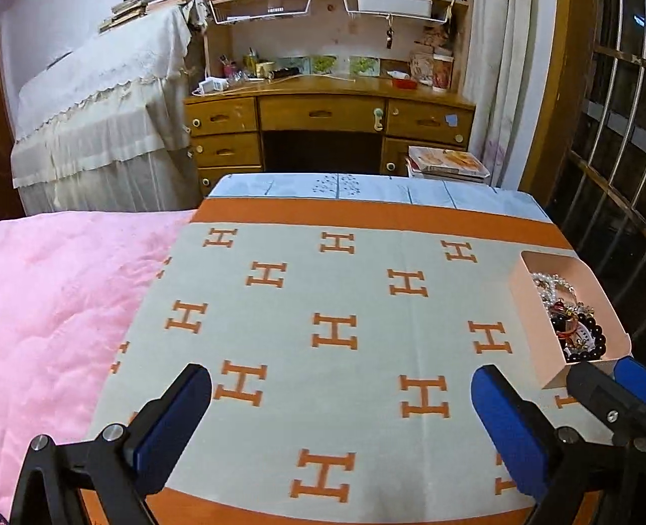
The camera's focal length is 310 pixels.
Prompt: So how far away from us is the point at <540, 352> in this picture?
Response: 10.4 inches

Prompt: Which of the point at <443, 457> or the point at <546, 330> is the shorter distance from the camera?
Response: the point at <443, 457>

Prompt: Find the depth of the point at <220, 103>.
Response: 43.5 inches

Prompt: What is the distance between the point at <357, 45> and the point at <443, 457>, measured point to point?
Response: 67.3 inches

